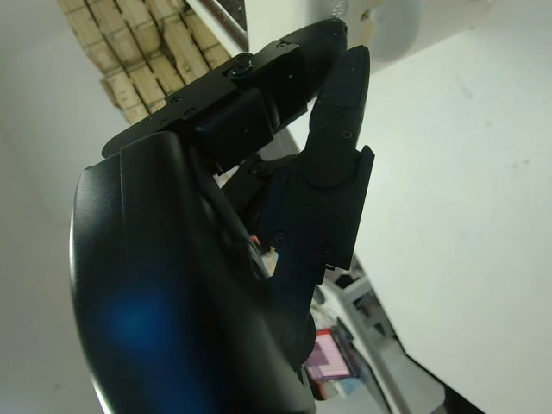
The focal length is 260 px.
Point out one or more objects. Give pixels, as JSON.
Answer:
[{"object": "lever knob", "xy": [387, 31]}]

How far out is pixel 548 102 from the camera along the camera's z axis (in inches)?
7.42
